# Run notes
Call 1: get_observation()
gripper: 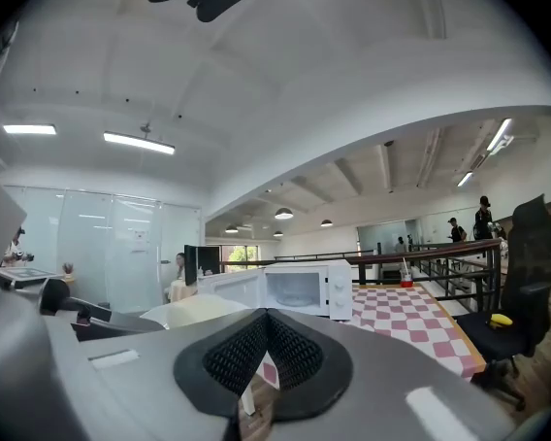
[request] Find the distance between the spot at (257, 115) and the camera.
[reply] Looks like 2.53 metres.
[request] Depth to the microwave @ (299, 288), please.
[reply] It's roughly 0.83 metres from the lens.
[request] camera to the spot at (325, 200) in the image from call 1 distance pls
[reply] Roughly 5.27 metres.
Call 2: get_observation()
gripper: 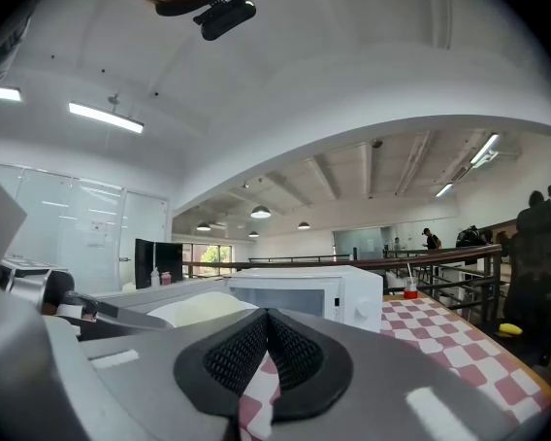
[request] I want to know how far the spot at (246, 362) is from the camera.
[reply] The spot at (246, 362) sits about 0.06 metres away.
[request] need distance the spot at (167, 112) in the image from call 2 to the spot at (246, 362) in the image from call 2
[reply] About 3.39 metres apart.
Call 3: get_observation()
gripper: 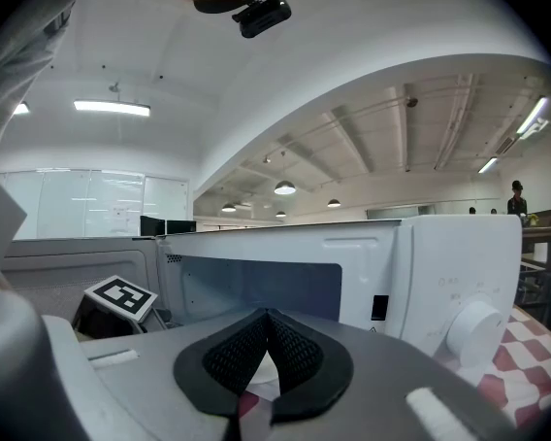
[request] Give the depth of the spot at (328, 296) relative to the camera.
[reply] The spot at (328, 296) sits about 0.34 metres away.
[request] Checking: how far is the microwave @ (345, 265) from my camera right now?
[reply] Maybe 0.10 metres.
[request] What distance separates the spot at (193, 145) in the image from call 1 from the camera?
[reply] That's 2.87 metres.
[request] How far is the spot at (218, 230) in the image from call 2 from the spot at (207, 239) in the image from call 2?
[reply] Around 0.49 metres, point to point.
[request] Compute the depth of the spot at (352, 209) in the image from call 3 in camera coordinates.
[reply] It's about 4.83 metres away.
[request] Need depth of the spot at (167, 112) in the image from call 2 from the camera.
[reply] 1.97 metres from the camera.
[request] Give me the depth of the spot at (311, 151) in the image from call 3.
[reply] Maybe 3.86 metres.
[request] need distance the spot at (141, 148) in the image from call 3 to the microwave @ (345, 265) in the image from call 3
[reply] About 3.70 metres.
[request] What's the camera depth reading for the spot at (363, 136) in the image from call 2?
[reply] 1.26 metres from the camera.
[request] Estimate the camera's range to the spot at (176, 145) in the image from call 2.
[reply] The depth is 2.73 metres.
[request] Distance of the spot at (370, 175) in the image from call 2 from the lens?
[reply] 3.92 metres, roughly.
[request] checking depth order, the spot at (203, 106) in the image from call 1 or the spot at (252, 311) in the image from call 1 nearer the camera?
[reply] Going with the spot at (252, 311) in the image from call 1.
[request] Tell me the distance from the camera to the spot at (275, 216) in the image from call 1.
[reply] Roughly 3.94 metres from the viewpoint.
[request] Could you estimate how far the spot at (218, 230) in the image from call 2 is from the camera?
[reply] It's 4.98 metres away.
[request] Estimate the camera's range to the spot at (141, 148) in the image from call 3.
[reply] Roughly 2.16 metres.
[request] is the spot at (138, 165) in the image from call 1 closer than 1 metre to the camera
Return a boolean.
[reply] false
